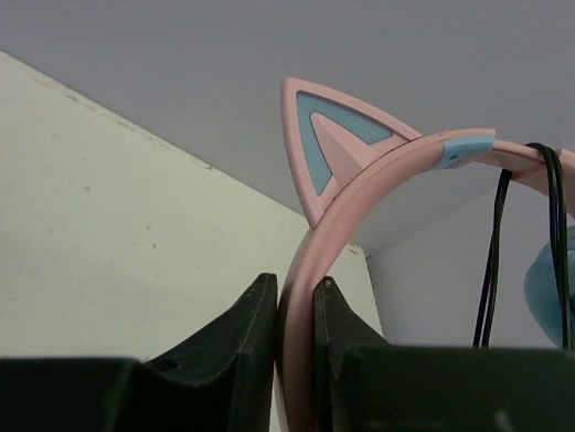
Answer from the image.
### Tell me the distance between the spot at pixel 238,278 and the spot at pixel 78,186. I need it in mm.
roughly 259 millimeters

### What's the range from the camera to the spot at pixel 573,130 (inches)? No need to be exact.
It's 31 inches away.

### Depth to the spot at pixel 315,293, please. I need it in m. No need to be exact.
Approximately 0.12 meters.

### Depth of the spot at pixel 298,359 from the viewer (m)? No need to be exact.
0.13 meters.

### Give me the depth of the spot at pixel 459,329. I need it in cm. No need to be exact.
About 83 centimeters.

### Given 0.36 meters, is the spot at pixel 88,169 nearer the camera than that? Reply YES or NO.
NO

